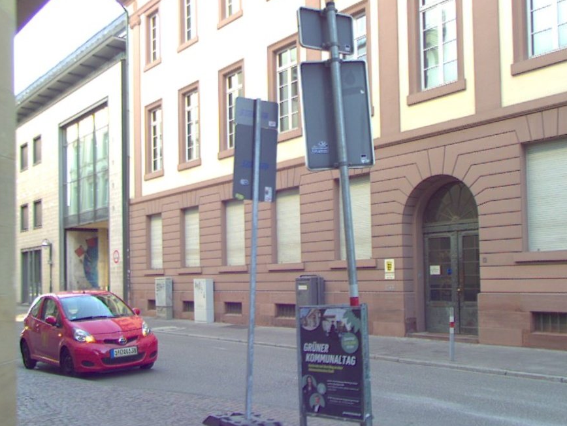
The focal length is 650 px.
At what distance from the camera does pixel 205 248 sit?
22.8 meters

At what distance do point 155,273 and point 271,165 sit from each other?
67.3 feet

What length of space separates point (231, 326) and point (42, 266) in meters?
19.8

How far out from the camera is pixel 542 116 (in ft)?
44.9

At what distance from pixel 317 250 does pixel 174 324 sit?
6.02m

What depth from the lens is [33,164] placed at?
122 ft

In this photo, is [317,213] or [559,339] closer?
[559,339]

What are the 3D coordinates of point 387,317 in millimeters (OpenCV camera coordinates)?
(2545, 2515, 16350)

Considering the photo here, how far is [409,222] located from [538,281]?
141 inches

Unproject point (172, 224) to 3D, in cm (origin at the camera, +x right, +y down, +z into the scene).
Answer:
(-427, 43, 2455)

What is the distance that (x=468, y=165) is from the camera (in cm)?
1495

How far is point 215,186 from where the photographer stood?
22.4 metres

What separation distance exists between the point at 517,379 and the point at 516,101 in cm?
617

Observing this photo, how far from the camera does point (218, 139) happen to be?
22.5 m

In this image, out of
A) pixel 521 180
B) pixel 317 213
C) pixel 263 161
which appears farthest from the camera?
pixel 317 213

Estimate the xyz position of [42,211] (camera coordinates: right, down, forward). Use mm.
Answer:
(-13755, -109, 35825)

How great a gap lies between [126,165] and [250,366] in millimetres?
18765

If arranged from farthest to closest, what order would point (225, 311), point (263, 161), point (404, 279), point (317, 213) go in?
point (225, 311) → point (317, 213) → point (404, 279) → point (263, 161)

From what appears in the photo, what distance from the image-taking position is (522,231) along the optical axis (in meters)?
13.9

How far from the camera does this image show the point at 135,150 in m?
27.1

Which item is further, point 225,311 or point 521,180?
point 225,311

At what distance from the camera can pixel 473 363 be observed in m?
11.6
